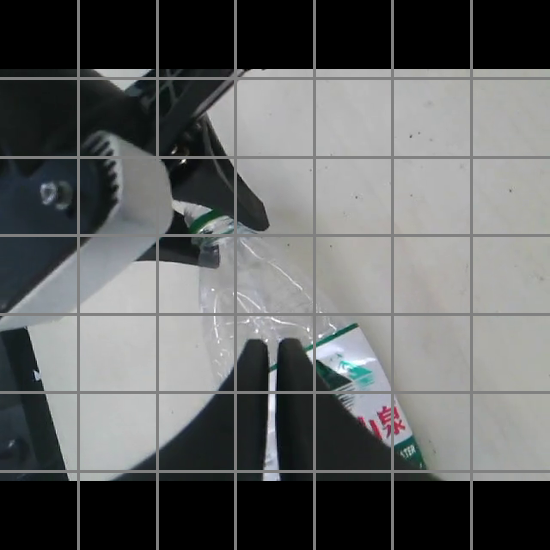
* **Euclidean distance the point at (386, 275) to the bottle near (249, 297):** 3.3 inches
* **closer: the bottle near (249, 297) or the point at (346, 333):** the point at (346, 333)
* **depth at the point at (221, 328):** 10.5 inches
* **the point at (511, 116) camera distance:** 7.5 inches
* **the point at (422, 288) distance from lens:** 8.1 inches
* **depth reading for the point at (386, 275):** 8.5 inches
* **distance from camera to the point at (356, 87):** 9.0 inches
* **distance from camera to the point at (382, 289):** 8.5 inches
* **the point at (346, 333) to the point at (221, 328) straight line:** 3.4 inches
